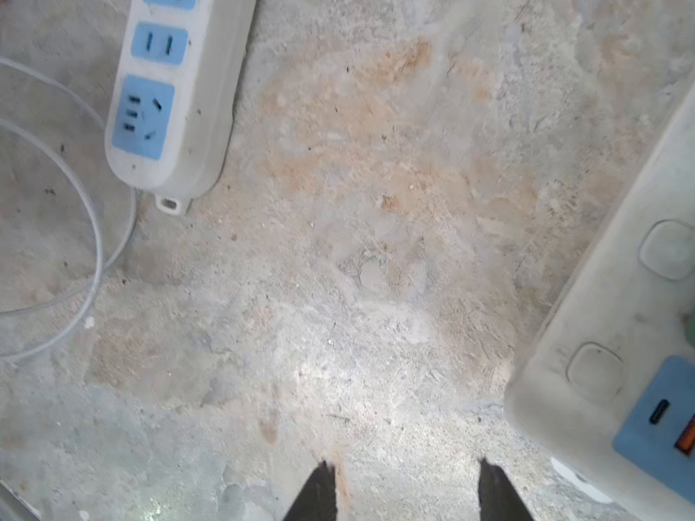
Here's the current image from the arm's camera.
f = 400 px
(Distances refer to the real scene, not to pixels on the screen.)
Length of the straight line joining the spot at pixel [160, 111] and the spot at pixel [419, 94]?
12.3 centimetres
Length of the straight line joining the spot at pixel [527, 41] and the spot at pixel [286, 342]?
16.9 centimetres
Length of the straight line joining the spot at pixel [594, 478] and the spot at pixel [126, 482]?
25.6 centimetres
